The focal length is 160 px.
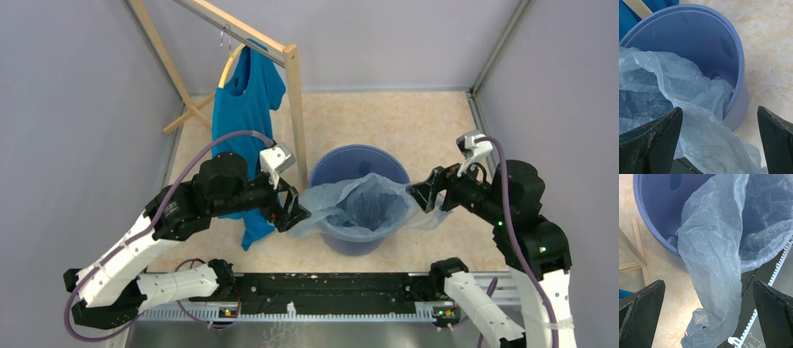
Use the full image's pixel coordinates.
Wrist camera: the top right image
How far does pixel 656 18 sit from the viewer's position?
299 millimetres

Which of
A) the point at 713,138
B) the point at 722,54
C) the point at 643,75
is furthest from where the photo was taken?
the point at 722,54

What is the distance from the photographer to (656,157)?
9.5 cm

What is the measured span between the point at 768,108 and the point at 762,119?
32.9 cm

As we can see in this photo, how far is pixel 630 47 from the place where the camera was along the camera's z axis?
0.316m

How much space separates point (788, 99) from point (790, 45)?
0.563 feet

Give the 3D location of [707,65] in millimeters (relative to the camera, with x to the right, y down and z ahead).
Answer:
(5, -59, 444)

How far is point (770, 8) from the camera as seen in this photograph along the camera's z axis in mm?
524

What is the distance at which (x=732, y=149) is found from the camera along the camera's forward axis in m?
0.163

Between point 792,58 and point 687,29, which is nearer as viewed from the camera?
point 687,29

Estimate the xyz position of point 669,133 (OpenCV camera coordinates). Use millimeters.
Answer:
(-26, 33, 115)

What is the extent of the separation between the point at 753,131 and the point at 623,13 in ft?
1.512

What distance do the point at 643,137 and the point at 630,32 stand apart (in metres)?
0.276

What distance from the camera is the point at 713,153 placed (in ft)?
0.526

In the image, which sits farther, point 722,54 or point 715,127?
point 722,54

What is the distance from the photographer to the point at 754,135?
1.386 ft

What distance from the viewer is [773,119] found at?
10.2 cm
